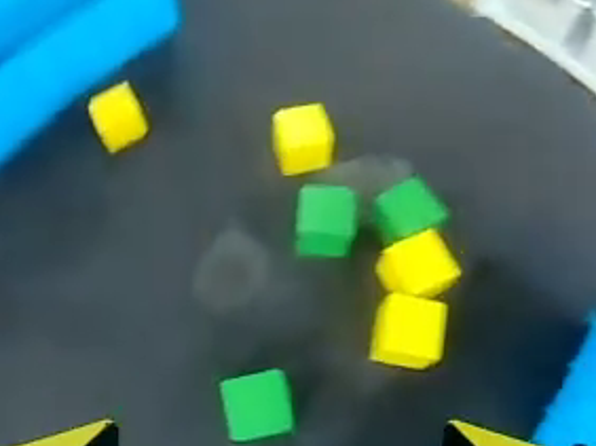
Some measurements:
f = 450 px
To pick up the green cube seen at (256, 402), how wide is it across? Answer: approx. 32 millimetres
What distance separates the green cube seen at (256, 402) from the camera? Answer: approx. 201 millimetres
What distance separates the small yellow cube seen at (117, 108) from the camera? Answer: approx. 275 millimetres
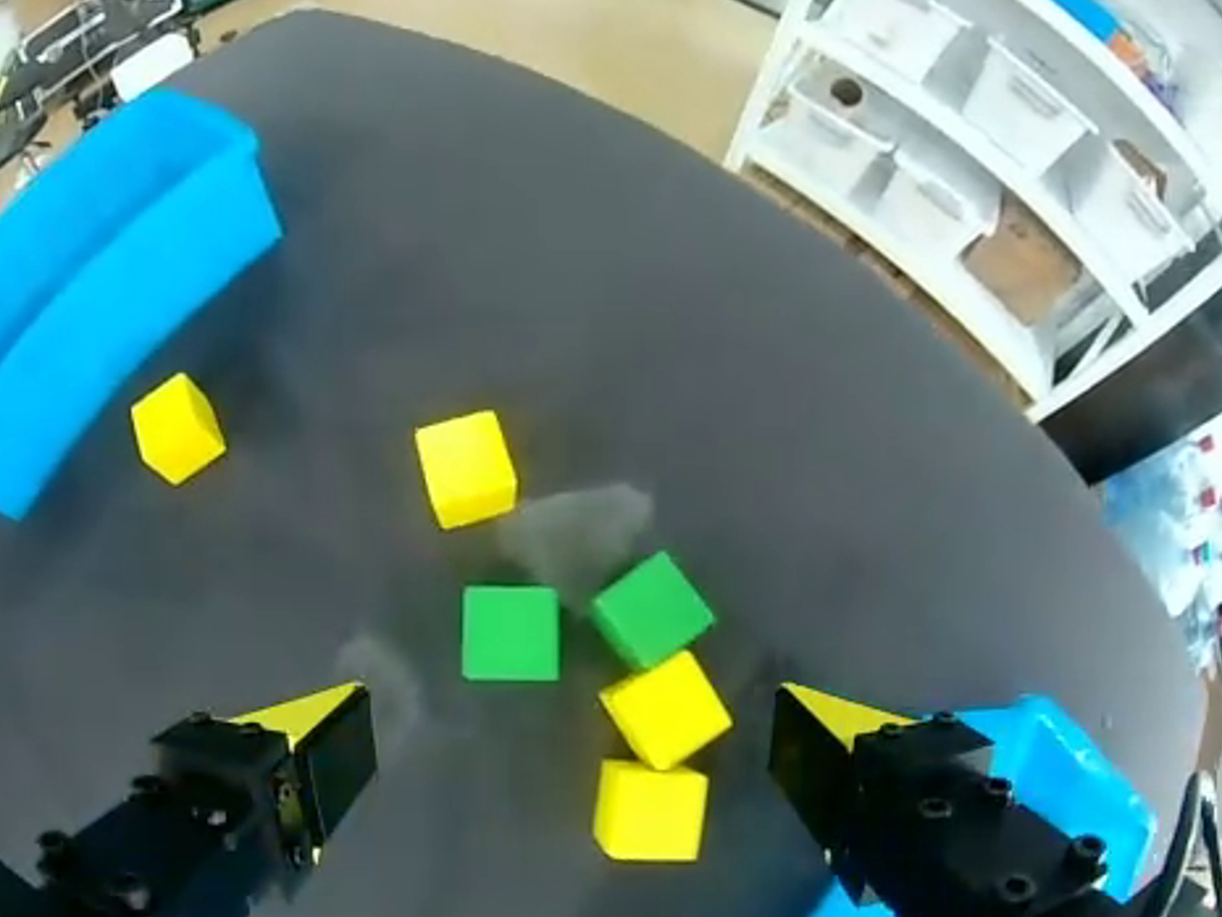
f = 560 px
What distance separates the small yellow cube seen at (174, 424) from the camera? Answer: approx. 177 millimetres
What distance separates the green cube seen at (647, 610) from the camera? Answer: approx. 176 millimetres
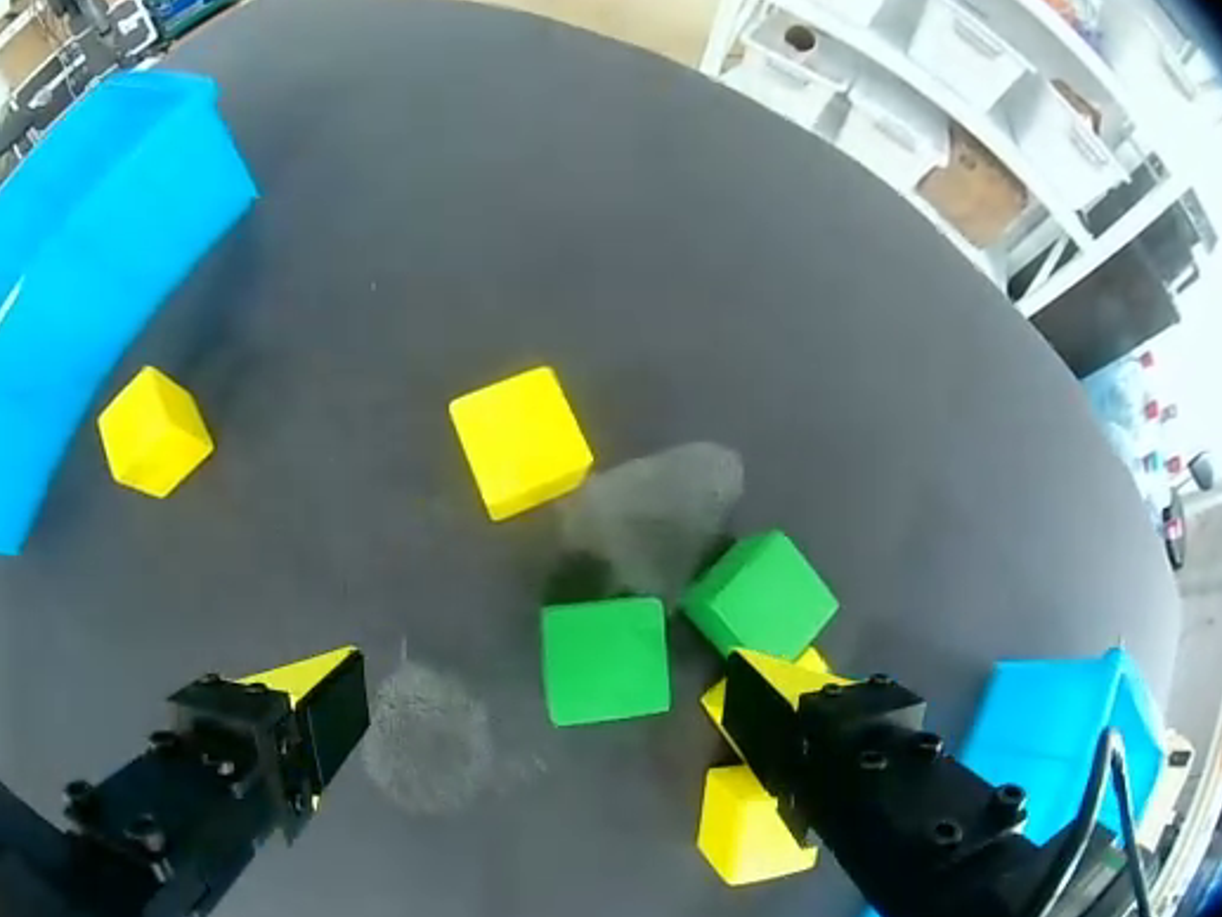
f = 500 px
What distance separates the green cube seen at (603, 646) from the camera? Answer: approx. 112 millimetres
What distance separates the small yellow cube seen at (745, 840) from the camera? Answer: approx. 100 millimetres
